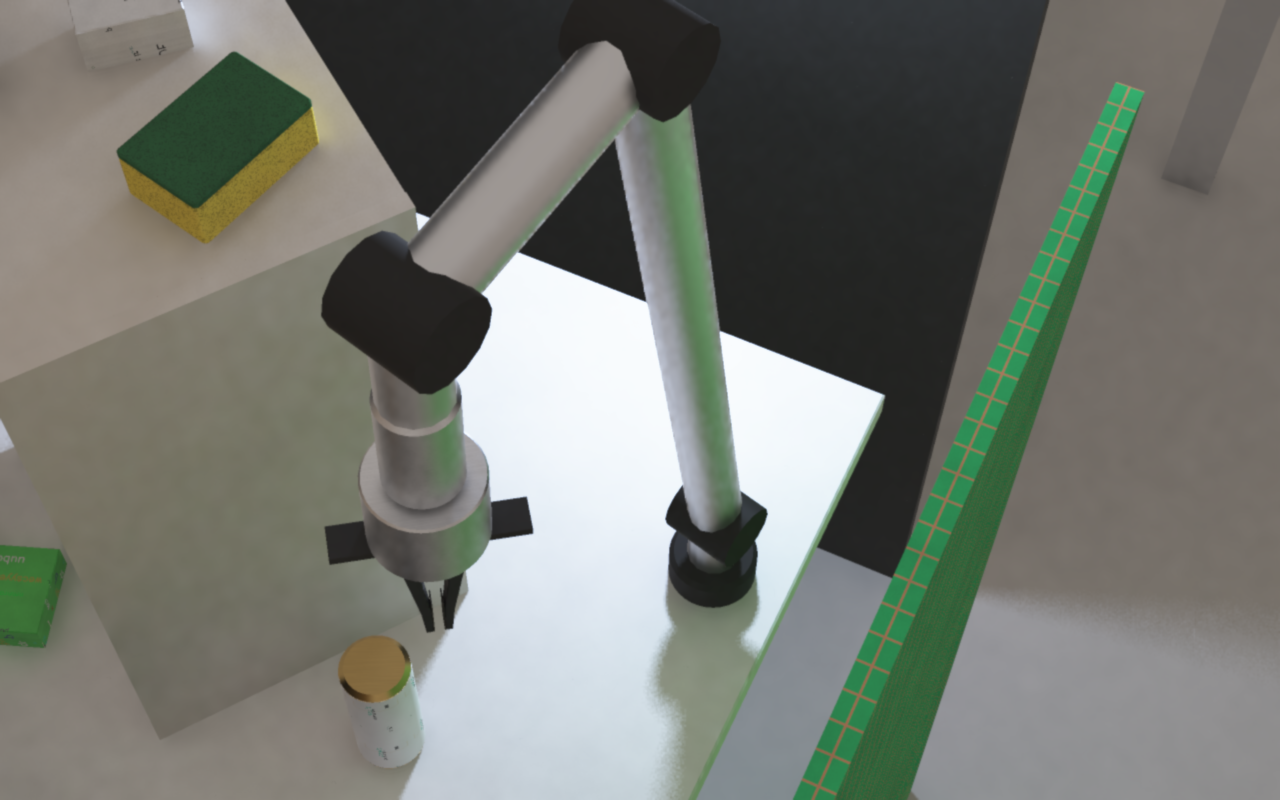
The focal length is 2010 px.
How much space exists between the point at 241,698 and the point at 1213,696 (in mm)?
1365

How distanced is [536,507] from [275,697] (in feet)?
0.87

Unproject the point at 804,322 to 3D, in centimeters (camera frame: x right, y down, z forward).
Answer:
(18.0, -8.5, 219.0)

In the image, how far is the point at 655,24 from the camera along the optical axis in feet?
3.16

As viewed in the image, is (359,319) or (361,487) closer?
(359,319)

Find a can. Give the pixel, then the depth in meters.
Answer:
(382,701), 1.442 meters

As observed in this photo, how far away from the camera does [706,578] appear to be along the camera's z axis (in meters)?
1.60

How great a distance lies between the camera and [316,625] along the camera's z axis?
154.7 centimetres

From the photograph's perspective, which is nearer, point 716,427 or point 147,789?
point 716,427

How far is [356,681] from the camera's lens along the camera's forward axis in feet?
4.74

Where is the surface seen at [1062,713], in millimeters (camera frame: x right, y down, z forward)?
(518, 384, 2459)

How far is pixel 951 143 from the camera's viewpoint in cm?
185.5

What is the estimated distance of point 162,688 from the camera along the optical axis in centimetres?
150.0

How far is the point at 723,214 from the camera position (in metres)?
2.10

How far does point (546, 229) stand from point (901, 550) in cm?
61.5

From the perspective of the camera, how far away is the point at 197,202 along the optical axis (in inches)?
45.42

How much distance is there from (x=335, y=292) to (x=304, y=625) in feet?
2.14

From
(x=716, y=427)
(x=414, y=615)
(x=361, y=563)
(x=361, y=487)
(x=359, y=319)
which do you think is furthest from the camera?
(x=414, y=615)
